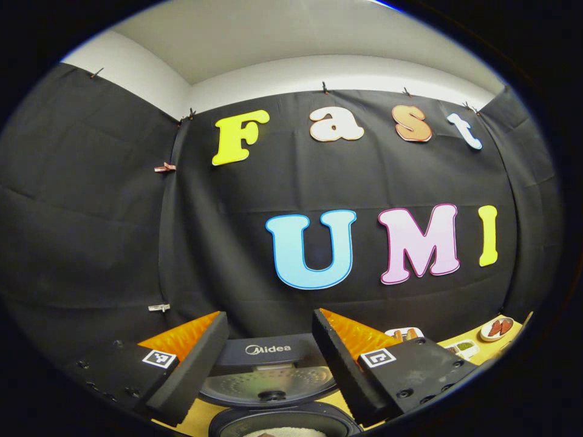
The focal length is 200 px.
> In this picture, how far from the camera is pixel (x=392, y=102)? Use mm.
Depth: 687 mm.
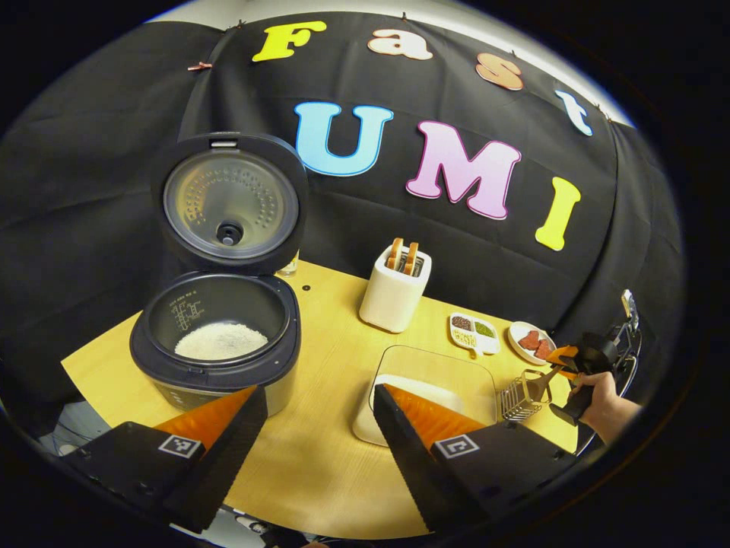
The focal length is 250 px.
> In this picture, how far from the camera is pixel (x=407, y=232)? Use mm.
Depth: 770 mm.
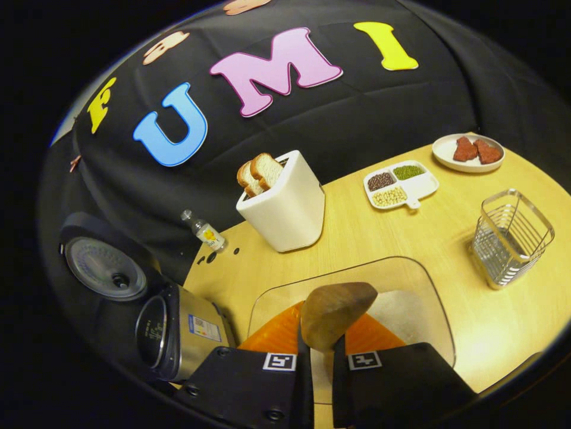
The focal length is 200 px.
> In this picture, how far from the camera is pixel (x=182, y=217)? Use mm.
Depth: 532 mm.
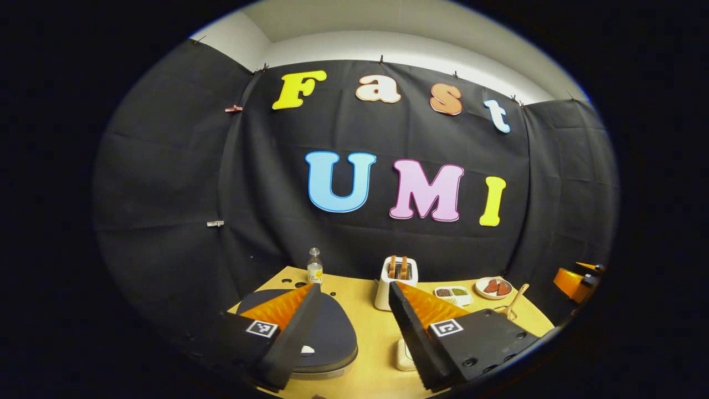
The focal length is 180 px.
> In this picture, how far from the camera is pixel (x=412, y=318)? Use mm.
Depth: 78 mm.
